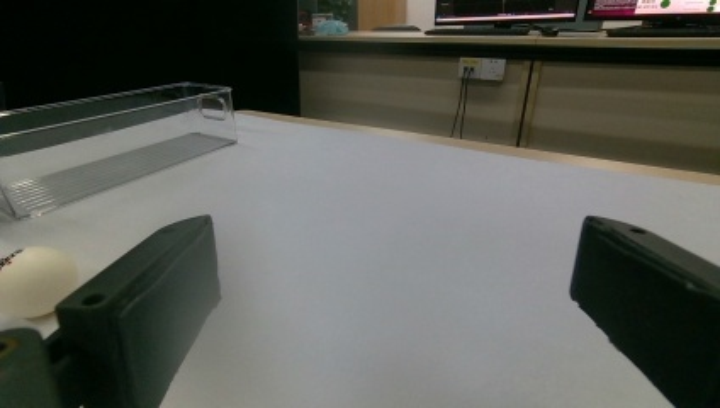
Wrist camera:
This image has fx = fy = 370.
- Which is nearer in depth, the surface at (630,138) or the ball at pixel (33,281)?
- The ball at pixel (33,281).
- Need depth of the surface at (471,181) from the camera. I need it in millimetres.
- 373 mm.
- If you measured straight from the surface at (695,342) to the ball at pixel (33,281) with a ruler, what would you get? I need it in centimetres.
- 26.6 cm.
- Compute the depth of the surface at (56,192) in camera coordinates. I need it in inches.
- 13.2 in.
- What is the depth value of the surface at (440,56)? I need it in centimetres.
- 150.8 cm.
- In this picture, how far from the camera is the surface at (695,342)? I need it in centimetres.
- 5.6 cm.
